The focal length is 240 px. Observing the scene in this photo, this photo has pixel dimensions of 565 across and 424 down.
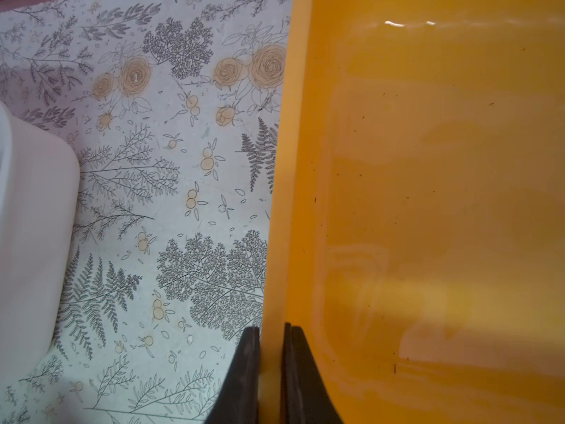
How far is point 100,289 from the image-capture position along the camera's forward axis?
221 millimetres

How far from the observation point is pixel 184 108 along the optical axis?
0.22 m

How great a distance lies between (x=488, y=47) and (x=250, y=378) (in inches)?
8.51

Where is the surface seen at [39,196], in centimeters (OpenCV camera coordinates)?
(-21.3, -1.2, 19.3)

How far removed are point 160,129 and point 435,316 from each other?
0.26 m

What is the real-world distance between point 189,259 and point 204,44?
19.2 cm

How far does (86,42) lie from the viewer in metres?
0.25

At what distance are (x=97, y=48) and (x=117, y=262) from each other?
225 millimetres

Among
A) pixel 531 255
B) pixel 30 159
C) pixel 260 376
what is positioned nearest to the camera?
pixel 260 376

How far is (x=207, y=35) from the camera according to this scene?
8.85 inches

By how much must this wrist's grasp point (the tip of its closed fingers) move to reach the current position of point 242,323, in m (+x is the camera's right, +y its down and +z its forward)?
(-0.027, 0.035, 0.097)

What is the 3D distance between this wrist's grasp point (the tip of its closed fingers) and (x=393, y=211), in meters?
0.11

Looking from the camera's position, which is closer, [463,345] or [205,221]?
[463,345]

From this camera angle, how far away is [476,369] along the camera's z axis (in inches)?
5.64

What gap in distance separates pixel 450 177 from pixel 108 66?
0.33 metres

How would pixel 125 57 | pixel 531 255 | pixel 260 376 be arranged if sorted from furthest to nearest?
pixel 125 57
pixel 531 255
pixel 260 376

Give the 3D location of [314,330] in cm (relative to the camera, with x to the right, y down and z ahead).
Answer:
(2.1, 7.3, 16.1)

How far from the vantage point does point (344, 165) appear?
16.8 cm

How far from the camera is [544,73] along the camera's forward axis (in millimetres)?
151

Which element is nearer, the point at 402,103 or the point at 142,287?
the point at 402,103

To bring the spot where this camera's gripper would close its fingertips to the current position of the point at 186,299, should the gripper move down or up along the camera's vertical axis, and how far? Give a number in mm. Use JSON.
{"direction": "down", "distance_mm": 22}

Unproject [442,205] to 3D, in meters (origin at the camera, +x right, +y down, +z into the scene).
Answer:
(0.098, -0.004, 0.154)

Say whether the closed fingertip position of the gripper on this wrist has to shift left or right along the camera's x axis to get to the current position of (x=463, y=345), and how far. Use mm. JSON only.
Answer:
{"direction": "right", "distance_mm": 110}

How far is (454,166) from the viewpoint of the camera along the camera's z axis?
0.15m

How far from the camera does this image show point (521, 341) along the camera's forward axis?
14.0 cm

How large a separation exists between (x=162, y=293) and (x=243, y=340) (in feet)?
0.53

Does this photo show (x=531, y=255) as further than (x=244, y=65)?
No
